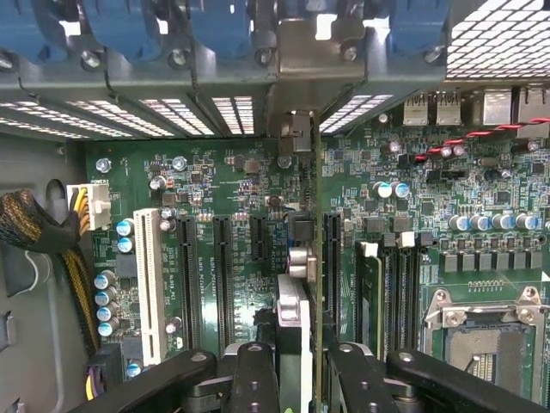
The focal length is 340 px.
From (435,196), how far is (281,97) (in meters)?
0.136

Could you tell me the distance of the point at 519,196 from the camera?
0.651ft

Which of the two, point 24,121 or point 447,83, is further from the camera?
point 447,83

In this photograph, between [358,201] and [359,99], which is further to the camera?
[358,201]

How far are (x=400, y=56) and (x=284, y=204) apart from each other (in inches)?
4.73

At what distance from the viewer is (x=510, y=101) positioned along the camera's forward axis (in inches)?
6.51

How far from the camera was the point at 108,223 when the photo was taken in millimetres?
186

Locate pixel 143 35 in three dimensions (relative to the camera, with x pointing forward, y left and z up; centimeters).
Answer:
(7.0, 2.7, 3.7)

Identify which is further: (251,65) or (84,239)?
(84,239)

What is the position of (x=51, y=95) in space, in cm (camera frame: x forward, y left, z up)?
(8.6, 5.7, 3.0)

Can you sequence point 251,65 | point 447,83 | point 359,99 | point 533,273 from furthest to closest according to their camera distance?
point 533,273, point 447,83, point 359,99, point 251,65

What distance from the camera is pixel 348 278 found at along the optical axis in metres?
0.198

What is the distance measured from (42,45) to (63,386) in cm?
17.2

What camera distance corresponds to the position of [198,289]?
0.638ft

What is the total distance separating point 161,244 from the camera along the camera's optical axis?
0.623 feet

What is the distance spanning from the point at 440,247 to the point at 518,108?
8.3 centimetres

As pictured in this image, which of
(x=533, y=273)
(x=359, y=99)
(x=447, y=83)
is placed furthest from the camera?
(x=533, y=273)

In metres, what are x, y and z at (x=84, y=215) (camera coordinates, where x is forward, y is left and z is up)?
(0.164, 0.092, -0.002)

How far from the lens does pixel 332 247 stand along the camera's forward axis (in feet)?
0.627

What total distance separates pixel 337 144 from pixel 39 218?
0.479 ft

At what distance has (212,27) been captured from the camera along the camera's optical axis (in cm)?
7.0

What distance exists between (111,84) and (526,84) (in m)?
0.182

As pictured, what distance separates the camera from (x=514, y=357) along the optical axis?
207mm
